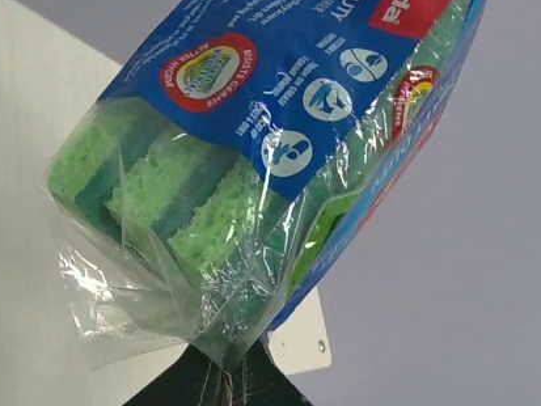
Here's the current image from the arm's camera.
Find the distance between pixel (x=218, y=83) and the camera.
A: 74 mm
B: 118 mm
B
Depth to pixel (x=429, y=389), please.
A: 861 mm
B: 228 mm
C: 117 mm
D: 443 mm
A
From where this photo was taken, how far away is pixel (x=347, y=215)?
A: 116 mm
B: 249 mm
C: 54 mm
A
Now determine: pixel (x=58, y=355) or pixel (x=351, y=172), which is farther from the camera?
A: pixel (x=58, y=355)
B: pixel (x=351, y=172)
A
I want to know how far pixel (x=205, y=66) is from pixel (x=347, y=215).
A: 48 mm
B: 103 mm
A
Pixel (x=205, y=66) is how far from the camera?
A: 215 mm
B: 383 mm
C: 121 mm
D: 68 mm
C
